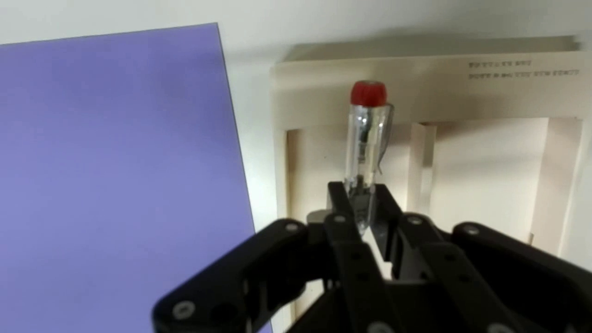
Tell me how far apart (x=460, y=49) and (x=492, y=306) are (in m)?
0.176

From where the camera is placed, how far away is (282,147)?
0.641 feet

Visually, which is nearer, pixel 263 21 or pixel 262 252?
pixel 262 252

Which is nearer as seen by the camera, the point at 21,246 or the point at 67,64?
the point at 67,64

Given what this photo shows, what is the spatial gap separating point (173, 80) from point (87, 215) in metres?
0.109

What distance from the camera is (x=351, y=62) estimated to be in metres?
0.183

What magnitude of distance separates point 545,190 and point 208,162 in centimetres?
22.0

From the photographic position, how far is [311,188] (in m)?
0.223

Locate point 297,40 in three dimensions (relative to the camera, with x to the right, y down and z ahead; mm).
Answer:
(0, -76, 202)

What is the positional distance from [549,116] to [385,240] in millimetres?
139

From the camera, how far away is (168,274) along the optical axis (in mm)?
241

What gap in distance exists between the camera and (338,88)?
0.186 metres

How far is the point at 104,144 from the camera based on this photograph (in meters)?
0.213

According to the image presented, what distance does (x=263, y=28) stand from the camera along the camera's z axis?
0.199 meters

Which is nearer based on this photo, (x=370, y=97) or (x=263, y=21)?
(x=370, y=97)

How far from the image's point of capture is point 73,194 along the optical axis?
0.221 m

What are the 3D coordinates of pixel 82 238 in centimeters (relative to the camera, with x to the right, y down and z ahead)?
(-14.6, 4.8, 23.0)
